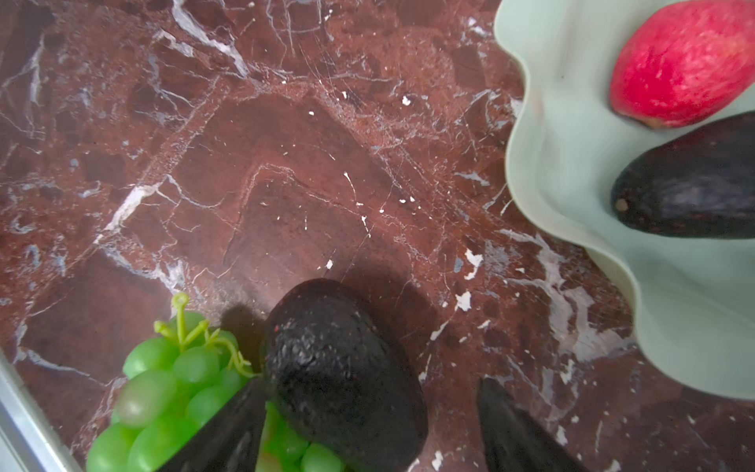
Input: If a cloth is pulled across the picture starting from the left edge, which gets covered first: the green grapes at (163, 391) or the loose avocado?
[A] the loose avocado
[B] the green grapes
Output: B
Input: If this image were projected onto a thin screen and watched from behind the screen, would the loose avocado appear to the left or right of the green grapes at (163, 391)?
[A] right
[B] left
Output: B
